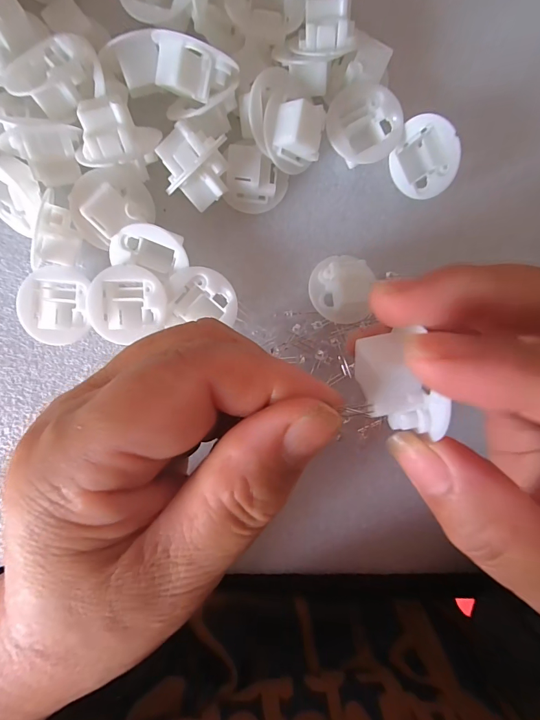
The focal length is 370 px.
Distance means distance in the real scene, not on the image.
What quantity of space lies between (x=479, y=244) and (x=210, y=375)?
16.6 centimetres

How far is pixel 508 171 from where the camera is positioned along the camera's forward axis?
183 mm

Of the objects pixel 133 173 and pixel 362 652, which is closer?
pixel 133 173

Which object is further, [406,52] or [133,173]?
[406,52]

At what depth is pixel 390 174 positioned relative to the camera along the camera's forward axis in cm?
17.7

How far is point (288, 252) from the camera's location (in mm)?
177

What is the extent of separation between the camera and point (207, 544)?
0.287 ft

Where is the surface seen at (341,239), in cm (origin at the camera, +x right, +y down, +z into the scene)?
(3.5, -5.9, 17.8)

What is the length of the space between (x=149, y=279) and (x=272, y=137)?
0.261ft

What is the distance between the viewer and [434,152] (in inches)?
6.31

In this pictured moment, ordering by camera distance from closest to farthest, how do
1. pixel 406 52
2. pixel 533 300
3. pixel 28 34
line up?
pixel 533 300 < pixel 28 34 < pixel 406 52

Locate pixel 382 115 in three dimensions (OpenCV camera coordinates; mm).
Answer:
(50, -108, 162)

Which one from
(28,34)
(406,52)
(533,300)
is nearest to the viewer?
(533,300)

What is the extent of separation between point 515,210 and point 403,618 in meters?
0.221

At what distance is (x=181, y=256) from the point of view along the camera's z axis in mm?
155

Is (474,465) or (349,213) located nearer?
(474,465)

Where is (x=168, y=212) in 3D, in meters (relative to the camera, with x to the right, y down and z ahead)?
(-0.047, -0.069, 0.171)

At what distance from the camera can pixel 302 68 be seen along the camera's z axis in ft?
0.501

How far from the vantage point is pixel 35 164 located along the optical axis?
0.475 feet

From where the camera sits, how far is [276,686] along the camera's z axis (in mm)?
160

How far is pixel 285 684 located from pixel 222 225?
0.208 metres
